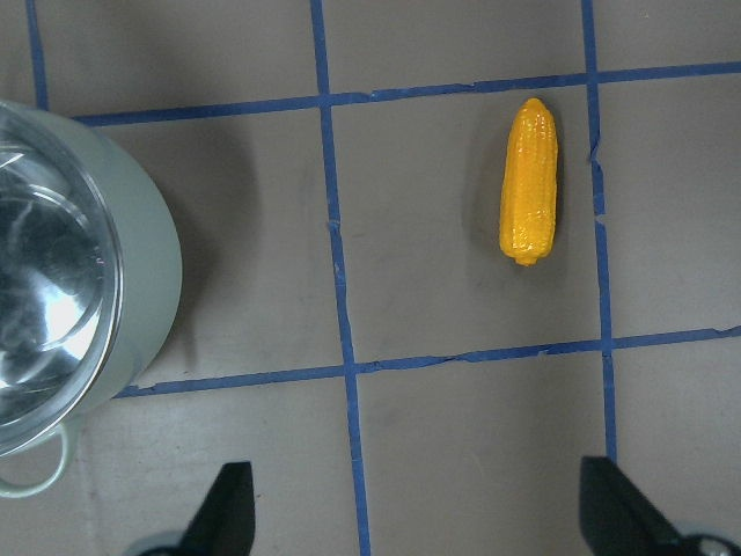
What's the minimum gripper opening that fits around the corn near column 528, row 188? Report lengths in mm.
41
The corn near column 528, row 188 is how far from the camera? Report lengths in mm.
438
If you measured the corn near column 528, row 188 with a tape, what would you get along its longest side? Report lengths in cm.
13.7
